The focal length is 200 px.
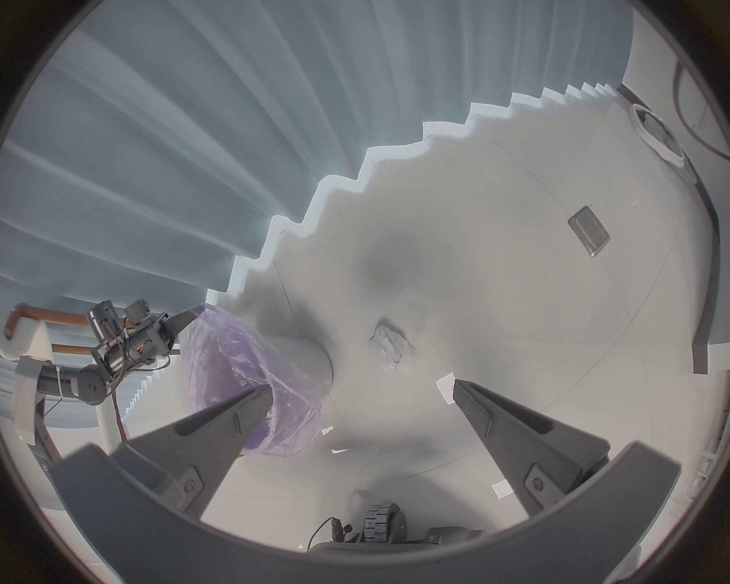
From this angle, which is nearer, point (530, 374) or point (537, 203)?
point (530, 374)

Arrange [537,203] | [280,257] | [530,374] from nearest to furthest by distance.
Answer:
[530,374] → [537,203] → [280,257]

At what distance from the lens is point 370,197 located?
53.7 cm

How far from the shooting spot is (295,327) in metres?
0.53

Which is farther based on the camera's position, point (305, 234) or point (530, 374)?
point (305, 234)

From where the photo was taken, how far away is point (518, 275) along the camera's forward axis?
378 mm

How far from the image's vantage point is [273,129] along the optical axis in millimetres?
352

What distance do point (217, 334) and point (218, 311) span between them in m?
0.04

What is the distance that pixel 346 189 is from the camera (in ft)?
1.87

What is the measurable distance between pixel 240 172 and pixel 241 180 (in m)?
0.03

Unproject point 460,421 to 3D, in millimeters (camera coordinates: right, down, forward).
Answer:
(213, 285, 357)

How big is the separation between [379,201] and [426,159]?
200mm

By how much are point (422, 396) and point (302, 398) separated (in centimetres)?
26.9

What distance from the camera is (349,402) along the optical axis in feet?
1.45

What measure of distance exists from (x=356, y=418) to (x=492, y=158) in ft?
2.62

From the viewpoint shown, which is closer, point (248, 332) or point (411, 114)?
point (248, 332)

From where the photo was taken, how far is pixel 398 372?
422 millimetres

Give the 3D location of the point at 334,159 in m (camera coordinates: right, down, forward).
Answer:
(-0.078, -0.361, 0.470)

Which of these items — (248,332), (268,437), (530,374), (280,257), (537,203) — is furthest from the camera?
(280,257)

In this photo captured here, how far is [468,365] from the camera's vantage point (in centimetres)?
37.9

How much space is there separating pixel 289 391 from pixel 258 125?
1.715 feet

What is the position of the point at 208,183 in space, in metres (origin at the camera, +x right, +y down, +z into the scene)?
(-0.377, -0.264, 0.364)

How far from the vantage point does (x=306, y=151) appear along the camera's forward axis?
0.45 metres
